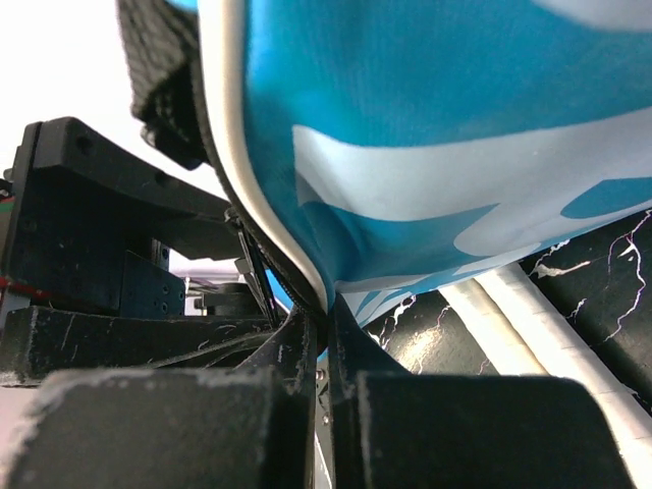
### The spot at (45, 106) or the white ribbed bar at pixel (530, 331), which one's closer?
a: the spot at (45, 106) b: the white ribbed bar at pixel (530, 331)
b

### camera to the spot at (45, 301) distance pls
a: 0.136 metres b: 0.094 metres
a

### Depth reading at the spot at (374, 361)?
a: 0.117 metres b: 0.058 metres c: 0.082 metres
c

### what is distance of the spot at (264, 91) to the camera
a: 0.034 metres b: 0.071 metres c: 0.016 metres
b

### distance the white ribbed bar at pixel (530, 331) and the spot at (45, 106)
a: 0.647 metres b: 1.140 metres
a

